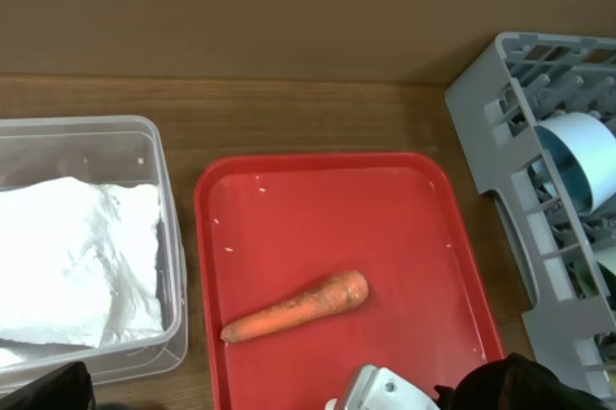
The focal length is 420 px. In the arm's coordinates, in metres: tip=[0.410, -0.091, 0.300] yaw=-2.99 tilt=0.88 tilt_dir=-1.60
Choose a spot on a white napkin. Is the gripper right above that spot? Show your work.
White napkin: pixel (55, 280)
Spot straight below the gripper: (225, 406)
Error right in the image ~ -0.140 m
Error up in the image ~ 0.087 m
Image right, in the arm's axes = (cos(yaw), sin(yaw)) = (cos(-2.99), sin(-2.99)) = (-0.989, -0.151)
Image up, in the arm's axes = (-sin(yaw), cos(yaw)) = (0.151, -0.989)
Move = error right * image right + error up * image up = -0.140 * (-0.989, -0.151) + 0.087 * (0.151, -0.989) = (0.152, -0.065) m
New position = tip + move = (0.410, -0.091) + (0.152, -0.065) = (0.562, -0.156) m
Length of the move = sqrt(0.152**2 + (-0.065)**2) = 0.165 m
Lined up (within 0.02 m)? 0.165 >= 0.02, so no
